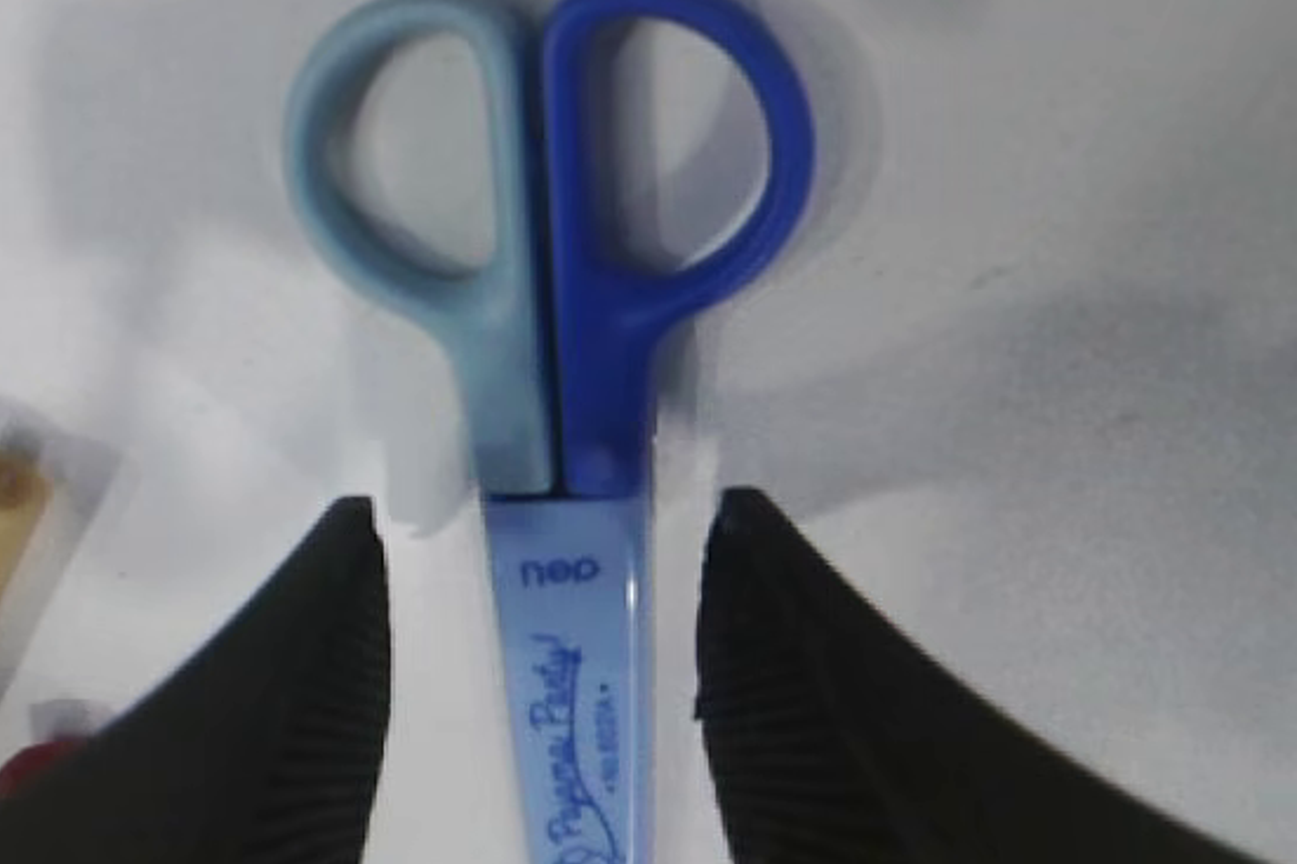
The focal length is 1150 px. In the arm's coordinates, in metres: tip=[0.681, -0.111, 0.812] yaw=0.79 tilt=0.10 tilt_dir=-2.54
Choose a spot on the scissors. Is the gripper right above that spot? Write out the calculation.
Scissors: at (556, 304)
Spot straight below the gripper: (539, 505)
Gap right in the image ≈ 0.002 m
Gap up in the image ≈ 0.023 m
Image right, in the arm's axes = (cos(yaw), sin(yaw)) = (cos(0.79), sin(0.79)) = (0.704, 0.710)
Image up, in the arm's axes = (-sin(yaw), cos(yaw)) = (-0.710, 0.704)
Move = gap right · image right + gap up · image up = 0.002 · (0.704, 0.710) + 0.023 · (-0.710, 0.704) = (-0.015, 0.018) m
Target = tip + move = (0.681, -0.111) + (-0.015, 0.018) = (0.666, -0.093) m
Length of the move = √((-0.015)² + 0.018²) = 0.023 m
Lined up (within 0.02 m)? 0.023 ≥ 0.02, so no
